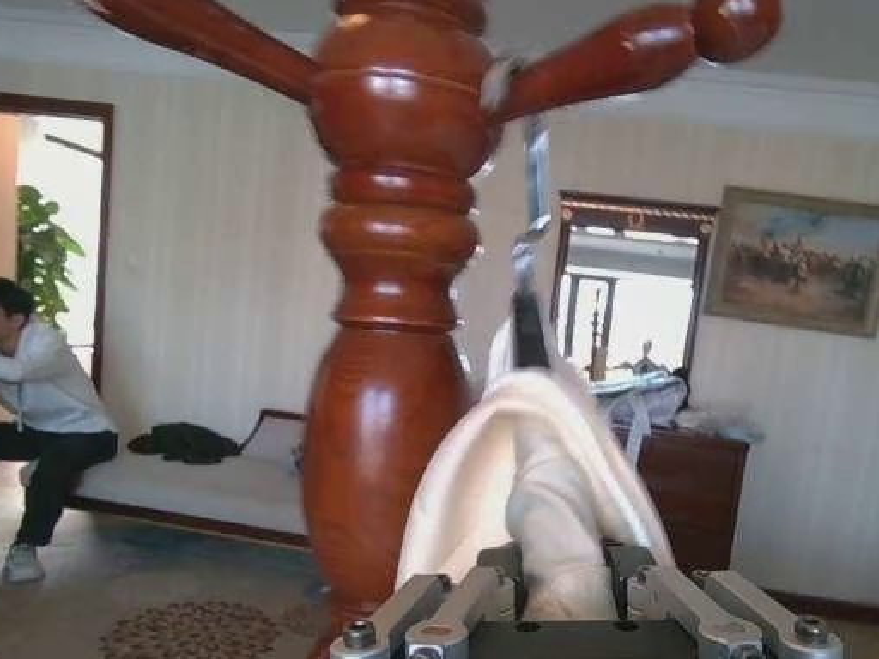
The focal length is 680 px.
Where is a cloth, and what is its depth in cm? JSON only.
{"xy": [40, 381], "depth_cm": 283.8}
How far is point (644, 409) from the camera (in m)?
2.88
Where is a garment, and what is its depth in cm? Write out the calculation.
Position in the image: (64, 453)
Endpoints: (37, 546), (46, 432)
Apparent span = √((46 − 37)² + (546 − 432)²) = 114 px
Actual span ≈ 50.3 cm
Depth = focal length × actual span / apparent span = 680 × 50.3 / 114 = 300.0 cm
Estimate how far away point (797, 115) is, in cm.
315.3
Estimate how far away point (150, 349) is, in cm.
363.3
